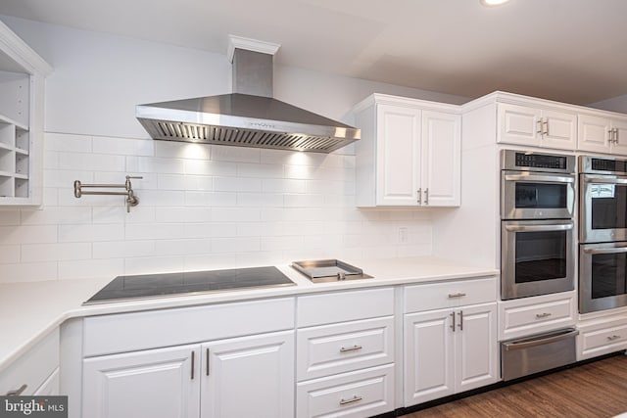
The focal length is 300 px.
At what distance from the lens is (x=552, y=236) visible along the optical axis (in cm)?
227

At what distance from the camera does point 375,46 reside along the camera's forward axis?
2010 millimetres

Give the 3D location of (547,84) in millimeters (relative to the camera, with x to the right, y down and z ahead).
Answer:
(2028, -1080, 2633)

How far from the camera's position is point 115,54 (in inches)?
73.7

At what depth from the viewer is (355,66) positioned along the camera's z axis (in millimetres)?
2283

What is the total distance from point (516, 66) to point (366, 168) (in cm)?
137

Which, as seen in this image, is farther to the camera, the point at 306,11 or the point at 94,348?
the point at 306,11

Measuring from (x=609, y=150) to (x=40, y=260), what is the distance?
4124 millimetres

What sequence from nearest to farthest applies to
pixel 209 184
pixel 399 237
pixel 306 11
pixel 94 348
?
pixel 94 348, pixel 306 11, pixel 209 184, pixel 399 237

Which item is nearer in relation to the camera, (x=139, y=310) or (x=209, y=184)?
(x=139, y=310)

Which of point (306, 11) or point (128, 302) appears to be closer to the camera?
point (128, 302)

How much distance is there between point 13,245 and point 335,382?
1.96 m

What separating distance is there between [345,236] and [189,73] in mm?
1617

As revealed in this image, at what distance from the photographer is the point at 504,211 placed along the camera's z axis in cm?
211

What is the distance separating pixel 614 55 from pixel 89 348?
3612mm

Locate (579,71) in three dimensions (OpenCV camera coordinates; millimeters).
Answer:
(2100, -1083, 2395)

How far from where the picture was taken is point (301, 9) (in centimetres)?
164

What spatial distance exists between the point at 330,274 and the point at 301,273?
8.6 inches

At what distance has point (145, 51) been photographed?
1935 mm

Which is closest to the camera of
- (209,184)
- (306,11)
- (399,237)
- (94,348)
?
(94,348)

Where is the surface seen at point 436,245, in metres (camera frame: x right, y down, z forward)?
(1.09, 0.32, 2.69)

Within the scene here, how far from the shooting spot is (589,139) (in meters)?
2.40

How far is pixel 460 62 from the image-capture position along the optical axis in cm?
223
